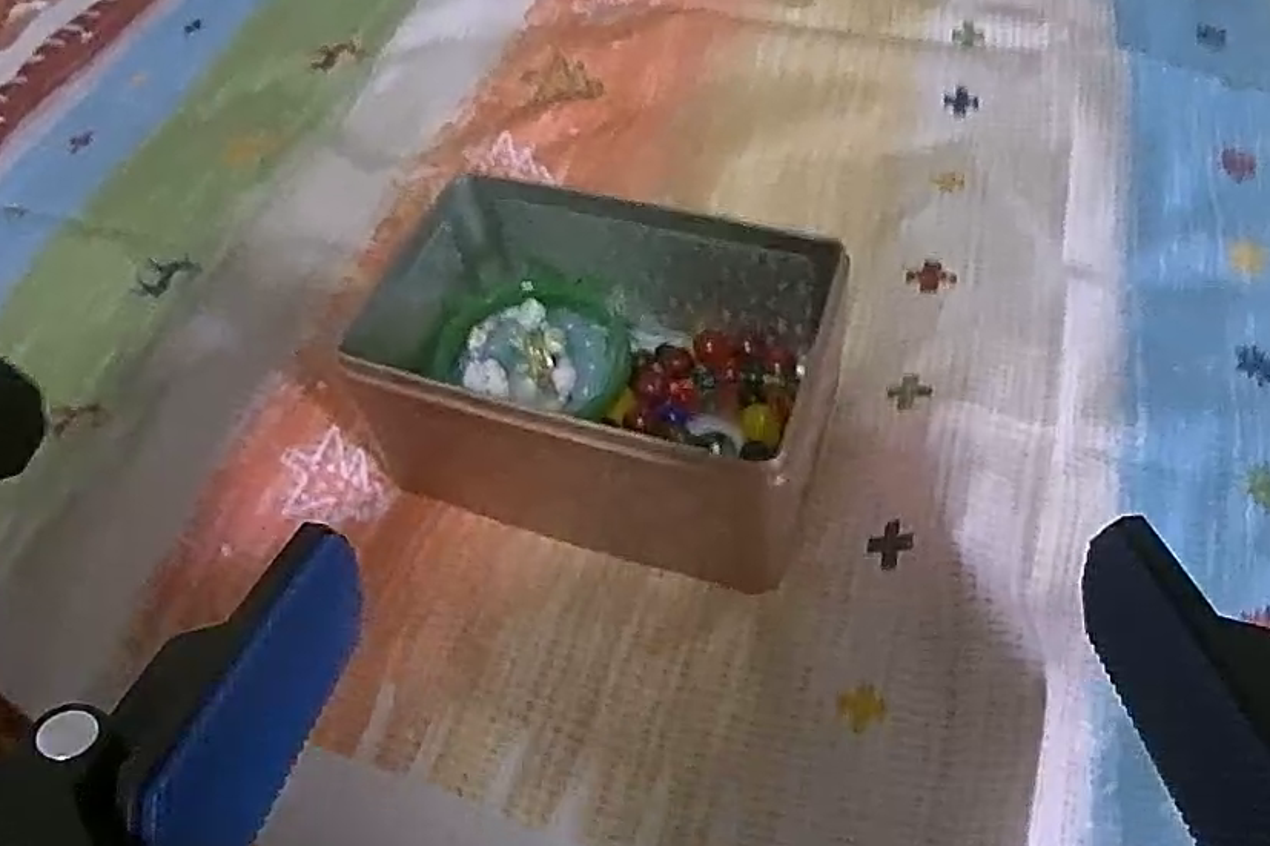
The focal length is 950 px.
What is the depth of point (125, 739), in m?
0.065
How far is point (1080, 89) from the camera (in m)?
0.434
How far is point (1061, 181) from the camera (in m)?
0.396
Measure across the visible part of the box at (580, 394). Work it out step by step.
Real size ~ 11.2 cm
Edge pixels: (543, 533), (633, 201)
Size in pixels = sqrt((633 - 543)**2 + (533 - 201)**2) = 344 px
